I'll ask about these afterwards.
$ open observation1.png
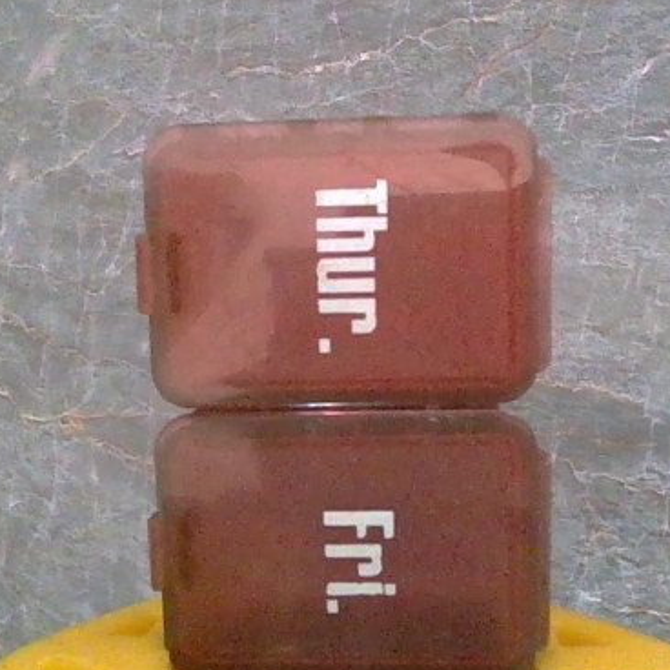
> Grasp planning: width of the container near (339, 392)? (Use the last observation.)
~2.7cm
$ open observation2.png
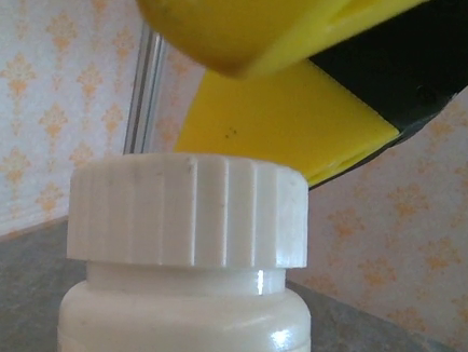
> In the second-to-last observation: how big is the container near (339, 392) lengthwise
~4.0cm
